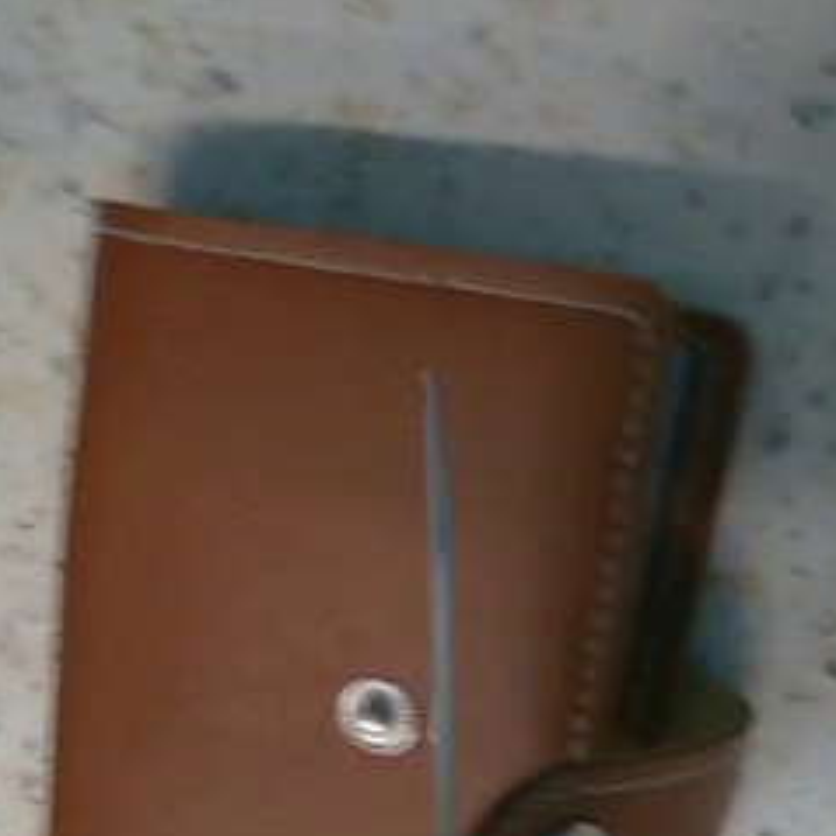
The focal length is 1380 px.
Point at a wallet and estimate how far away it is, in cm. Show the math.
Position in the image: (243, 767)
Edge pixels: (62, 632), (724, 687)
Apparent span = sqrt((724 - 62)^2 + (687 - 632)^2) = 664 px
Actual span ≈ 8.1 cm
Depth = focal length * actual span / apparent span = 1380 * 8.1 / 664 = 16.8 cm
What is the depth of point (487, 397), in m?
0.14
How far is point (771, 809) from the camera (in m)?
0.17
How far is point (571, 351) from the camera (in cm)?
13.9
